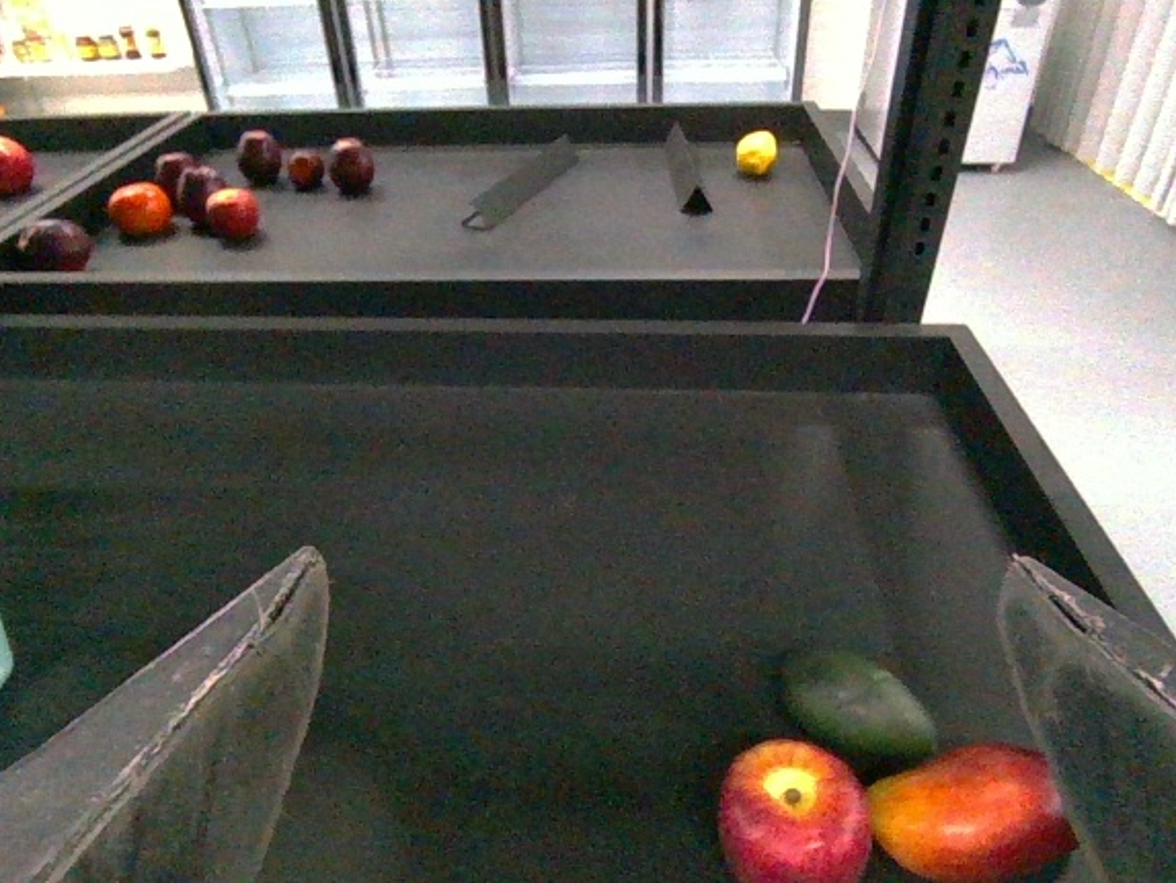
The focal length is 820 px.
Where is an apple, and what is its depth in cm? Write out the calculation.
Pixel: (793, 814)
Opposite edges: (719, 811), (867, 811)
Size in the image = 867 - 719 = 148 px
Physical size ≈ 7.6 cm
Depth = focal length × physical size / size in the image = 820 × 7.6 / 148 = 42.1 cm
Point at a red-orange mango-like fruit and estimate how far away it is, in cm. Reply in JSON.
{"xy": [971, 814], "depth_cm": 43.0}
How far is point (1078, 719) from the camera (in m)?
0.085
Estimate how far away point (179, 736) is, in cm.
6.9
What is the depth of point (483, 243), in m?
1.168
